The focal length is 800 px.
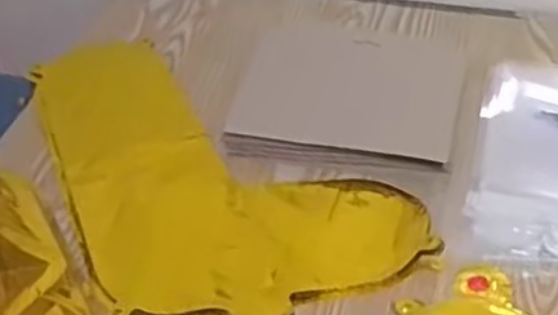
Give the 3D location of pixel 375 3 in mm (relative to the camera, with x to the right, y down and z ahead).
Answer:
(106, -169, 864)

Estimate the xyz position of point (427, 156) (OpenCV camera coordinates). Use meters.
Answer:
(0.125, -0.001, 0.664)

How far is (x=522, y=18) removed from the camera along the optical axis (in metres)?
0.825

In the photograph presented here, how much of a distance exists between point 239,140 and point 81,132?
0.462 ft

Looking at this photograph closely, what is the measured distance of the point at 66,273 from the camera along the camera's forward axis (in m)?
0.601

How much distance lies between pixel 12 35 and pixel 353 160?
79.2cm

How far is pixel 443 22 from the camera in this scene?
33.07 inches

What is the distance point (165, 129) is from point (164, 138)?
1.1 centimetres

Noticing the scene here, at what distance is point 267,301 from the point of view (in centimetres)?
56.7

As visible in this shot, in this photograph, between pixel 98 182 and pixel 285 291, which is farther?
pixel 98 182

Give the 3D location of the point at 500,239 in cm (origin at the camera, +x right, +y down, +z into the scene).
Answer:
(16.8, 6.2, 59.9)

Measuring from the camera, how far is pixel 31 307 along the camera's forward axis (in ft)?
1.904

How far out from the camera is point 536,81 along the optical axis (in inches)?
28.62

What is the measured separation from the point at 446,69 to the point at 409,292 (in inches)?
8.37

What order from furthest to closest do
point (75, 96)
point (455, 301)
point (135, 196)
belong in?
point (75, 96)
point (135, 196)
point (455, 301)

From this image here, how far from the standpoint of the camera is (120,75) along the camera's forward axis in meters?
0.780

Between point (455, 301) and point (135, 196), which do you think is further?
point (135, 196)

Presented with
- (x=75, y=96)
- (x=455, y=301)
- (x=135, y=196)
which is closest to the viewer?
(x=455, y=301)

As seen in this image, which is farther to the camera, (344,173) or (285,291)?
(344,173)

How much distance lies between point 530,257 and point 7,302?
0.381 meters

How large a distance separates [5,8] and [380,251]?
87.6 cm

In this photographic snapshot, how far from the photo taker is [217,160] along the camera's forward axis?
68.8cm

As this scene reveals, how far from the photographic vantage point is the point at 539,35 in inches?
32.21
